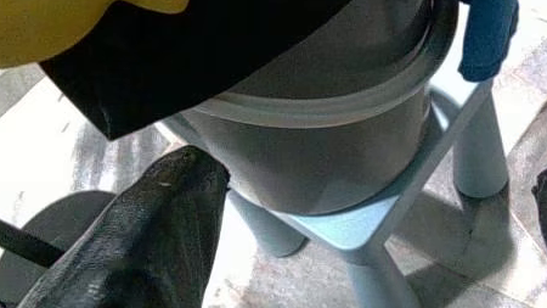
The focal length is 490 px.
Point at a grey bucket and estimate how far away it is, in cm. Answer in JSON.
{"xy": [331, 107], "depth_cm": 29.3}
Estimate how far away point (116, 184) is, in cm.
96.3
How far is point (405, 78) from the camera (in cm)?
33.7
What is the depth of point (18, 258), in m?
0.899
